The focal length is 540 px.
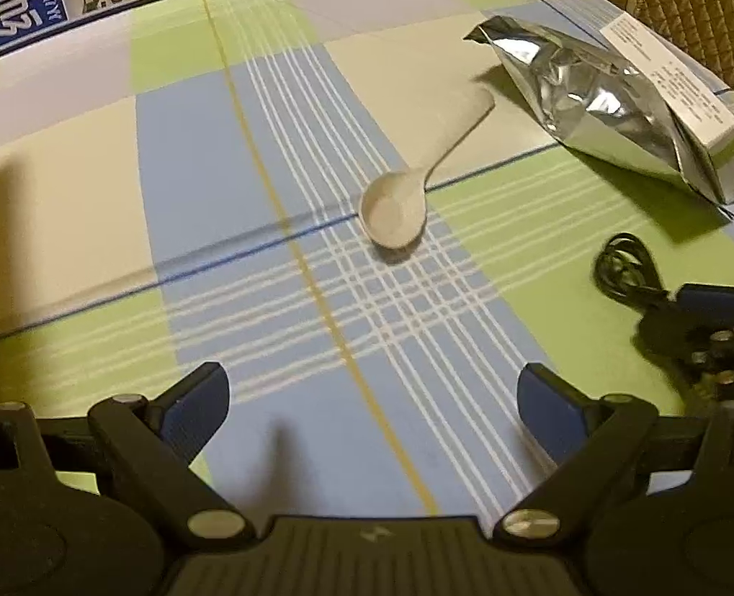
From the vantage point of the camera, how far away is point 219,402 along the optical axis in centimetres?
13.2

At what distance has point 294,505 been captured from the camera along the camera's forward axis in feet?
0.613

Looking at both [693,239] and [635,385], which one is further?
[693,239]

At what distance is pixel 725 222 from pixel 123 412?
31.7 cm

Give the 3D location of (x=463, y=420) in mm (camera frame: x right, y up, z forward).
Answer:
(38, -49, 206)

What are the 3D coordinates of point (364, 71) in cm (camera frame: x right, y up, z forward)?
(-0.2, 15.6, 34.9)

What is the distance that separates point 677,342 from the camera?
0.191 m

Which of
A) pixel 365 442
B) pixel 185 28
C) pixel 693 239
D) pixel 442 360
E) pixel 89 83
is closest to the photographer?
pixel 365 442

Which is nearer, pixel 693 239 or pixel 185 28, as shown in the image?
pixel 693 239

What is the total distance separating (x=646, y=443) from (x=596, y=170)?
0.817 ft

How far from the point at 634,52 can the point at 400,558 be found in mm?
320

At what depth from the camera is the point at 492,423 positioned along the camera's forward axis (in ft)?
0.671

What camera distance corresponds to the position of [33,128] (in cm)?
32.2

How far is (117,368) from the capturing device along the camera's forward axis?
22.0cm

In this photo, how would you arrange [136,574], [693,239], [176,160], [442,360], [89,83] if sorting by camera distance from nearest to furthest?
[136,574], [442,360], [693,239], [176,160], [89,83]

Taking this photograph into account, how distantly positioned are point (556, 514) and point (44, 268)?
0.275m

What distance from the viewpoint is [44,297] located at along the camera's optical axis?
0.788 ft

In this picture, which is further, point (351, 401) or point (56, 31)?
point (56, 31)

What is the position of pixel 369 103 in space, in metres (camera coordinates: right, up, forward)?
(0.002, 0.124, 0.327)

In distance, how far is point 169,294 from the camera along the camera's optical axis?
243mm

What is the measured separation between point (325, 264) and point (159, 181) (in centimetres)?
11.6

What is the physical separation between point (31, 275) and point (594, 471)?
10.95 inches

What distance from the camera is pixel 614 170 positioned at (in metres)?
0.291
